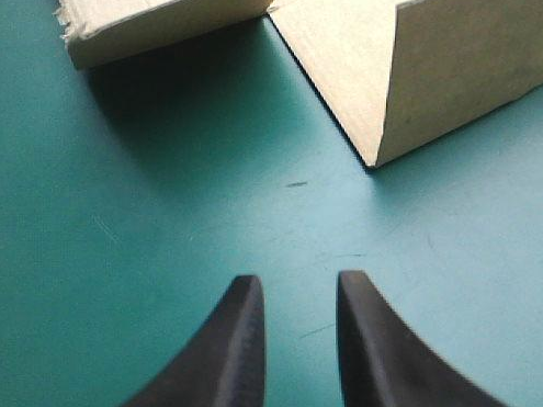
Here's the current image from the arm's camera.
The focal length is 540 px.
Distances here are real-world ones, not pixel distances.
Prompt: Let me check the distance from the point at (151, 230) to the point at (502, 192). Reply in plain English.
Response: Roughly 14.9 centimeters.

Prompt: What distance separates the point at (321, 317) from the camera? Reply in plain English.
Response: Somewhere near 21.7 centimeters.

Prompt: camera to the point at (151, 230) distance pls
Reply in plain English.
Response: Depth: 23.5 centimeters.

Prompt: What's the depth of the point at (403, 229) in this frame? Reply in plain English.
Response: Maybe 22.4 centimeters.

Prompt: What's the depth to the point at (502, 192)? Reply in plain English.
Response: Maybe 22.4 centimeters.

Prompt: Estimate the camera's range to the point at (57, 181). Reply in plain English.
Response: Looks like 24.7 centimeters.

